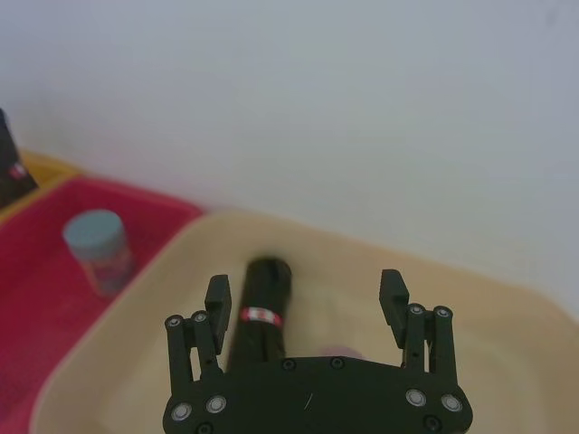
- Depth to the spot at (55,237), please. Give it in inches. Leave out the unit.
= 15.8
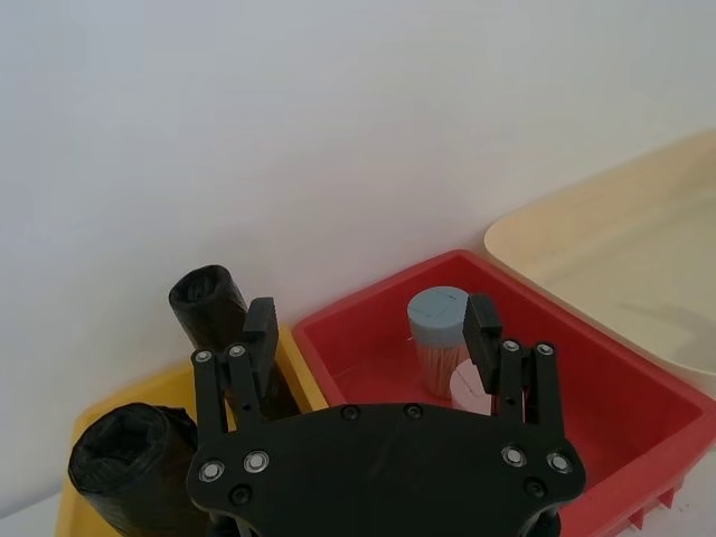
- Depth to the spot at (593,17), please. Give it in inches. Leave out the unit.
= 16.1
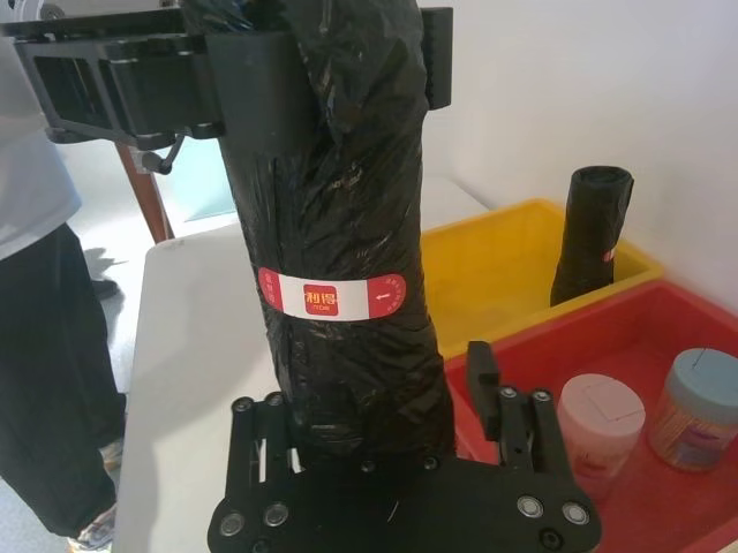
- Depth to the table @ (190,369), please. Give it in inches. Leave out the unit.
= 18.7
